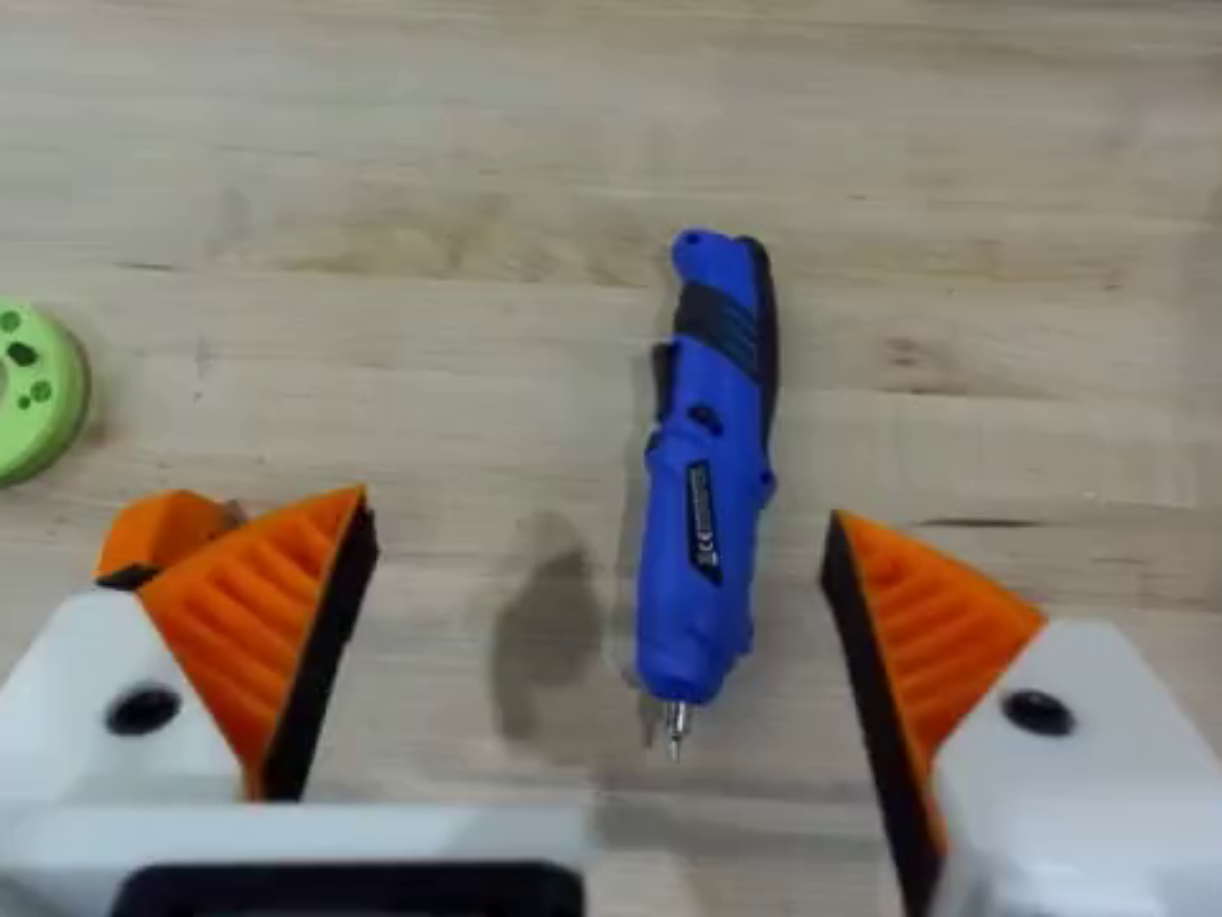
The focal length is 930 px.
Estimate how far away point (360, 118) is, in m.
0.468
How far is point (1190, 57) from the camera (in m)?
0.461
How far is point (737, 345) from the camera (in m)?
0.398
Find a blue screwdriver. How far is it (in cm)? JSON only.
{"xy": [716, 365], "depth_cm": 39.7}
